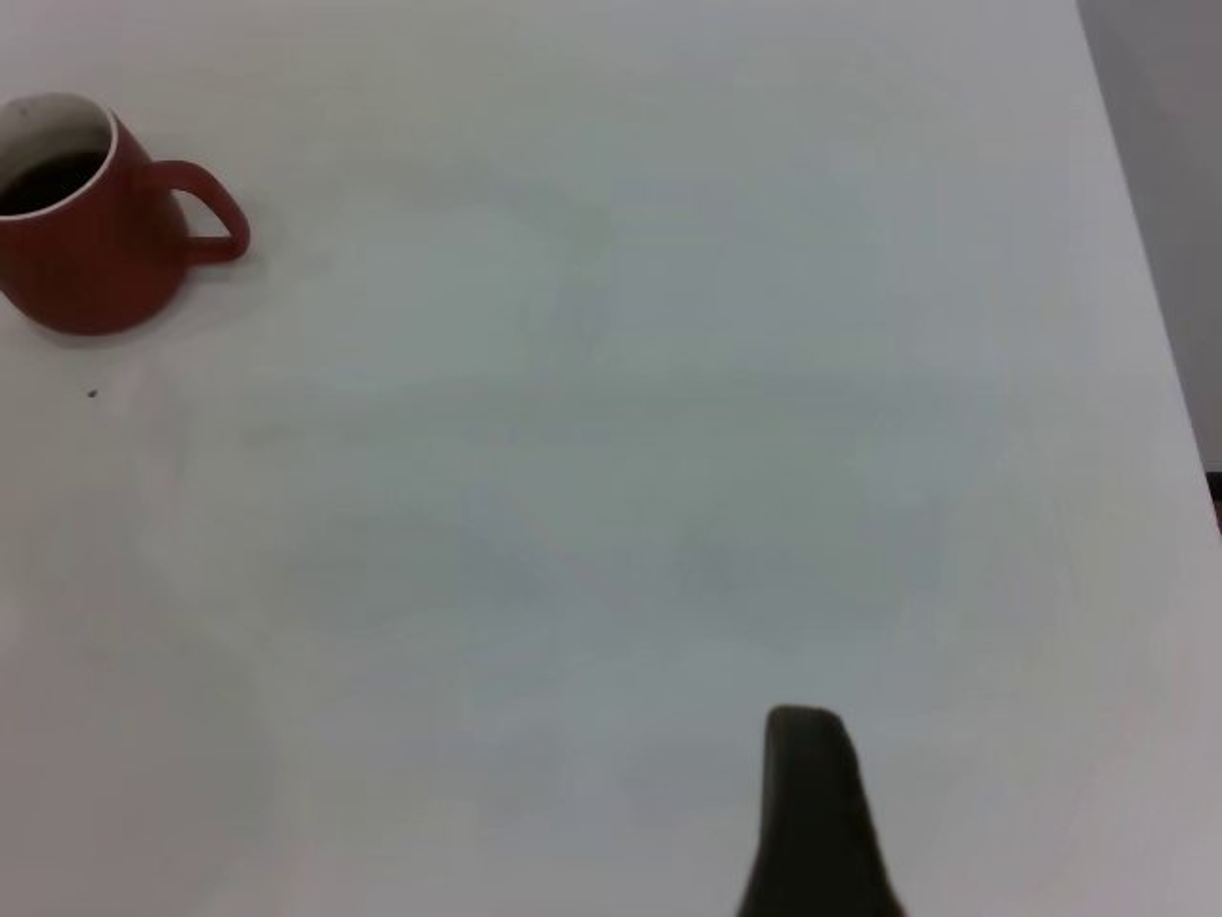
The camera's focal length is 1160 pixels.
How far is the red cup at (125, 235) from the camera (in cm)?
58.3
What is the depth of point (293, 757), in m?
0.48
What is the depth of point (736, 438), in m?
0.55
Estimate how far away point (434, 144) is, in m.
0.65
